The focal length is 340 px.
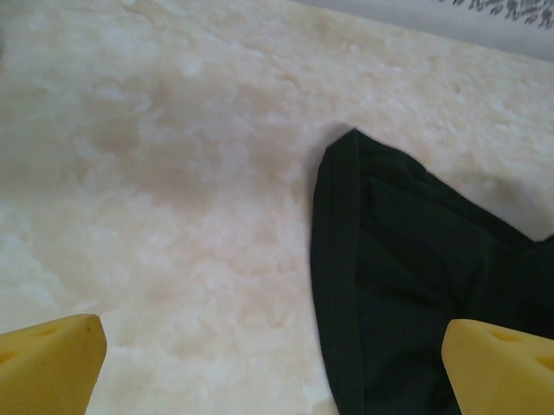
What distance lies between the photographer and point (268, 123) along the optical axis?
326 mm

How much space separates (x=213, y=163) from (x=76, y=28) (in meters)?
0.174

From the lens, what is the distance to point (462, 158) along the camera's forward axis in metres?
0.385

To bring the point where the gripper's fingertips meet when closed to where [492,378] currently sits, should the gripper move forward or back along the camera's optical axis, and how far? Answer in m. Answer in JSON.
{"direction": "back", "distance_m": 0.019}

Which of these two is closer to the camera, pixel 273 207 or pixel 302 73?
pixel 273 207

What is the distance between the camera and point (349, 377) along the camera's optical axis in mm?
258

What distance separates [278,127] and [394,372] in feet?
0.779

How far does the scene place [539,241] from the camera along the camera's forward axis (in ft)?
1.182

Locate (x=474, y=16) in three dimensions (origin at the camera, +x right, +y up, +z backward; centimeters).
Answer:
(26.4, 25.1, -43.6)

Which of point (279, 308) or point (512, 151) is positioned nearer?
point (279, 308)

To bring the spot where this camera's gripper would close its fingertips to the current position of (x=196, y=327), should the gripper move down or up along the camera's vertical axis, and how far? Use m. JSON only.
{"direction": "down", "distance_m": 0.052}

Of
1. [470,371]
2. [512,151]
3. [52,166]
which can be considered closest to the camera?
[470,371]

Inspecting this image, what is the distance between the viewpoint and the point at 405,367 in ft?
0.918

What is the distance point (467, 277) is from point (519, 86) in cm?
31.2

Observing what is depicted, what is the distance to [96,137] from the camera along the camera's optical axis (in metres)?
0.275

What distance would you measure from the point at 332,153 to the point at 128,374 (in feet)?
0.791

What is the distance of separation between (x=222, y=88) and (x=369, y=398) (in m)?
0.295

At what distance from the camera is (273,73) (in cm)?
34.7

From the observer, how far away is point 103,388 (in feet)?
0.731

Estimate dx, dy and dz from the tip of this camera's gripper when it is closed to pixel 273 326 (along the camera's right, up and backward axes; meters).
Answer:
(0.001, -0.057, -0.173)

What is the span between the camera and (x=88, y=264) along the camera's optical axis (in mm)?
244

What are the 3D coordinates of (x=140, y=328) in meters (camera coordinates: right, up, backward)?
(-0.093, -0.084, -0.240)

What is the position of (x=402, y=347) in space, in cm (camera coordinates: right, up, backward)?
(11.2, -11.7, -28.6)

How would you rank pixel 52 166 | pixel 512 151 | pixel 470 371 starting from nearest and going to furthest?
pixel 470 371
pixel 52 166
pixel 512 151

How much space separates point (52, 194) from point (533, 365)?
0.288m

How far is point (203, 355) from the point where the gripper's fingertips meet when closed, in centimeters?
17.5

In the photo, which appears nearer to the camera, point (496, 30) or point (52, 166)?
point (52, 166)
